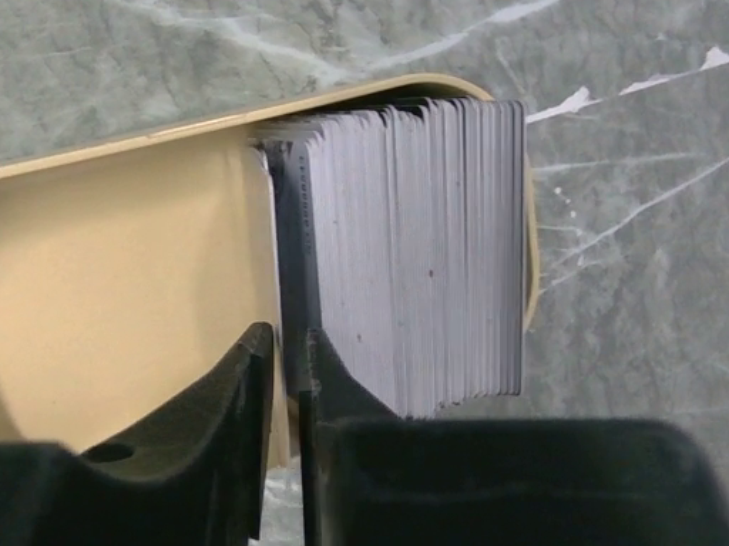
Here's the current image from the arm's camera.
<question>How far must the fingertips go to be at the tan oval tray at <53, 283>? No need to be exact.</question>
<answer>roughly 8 centimeters</answer>
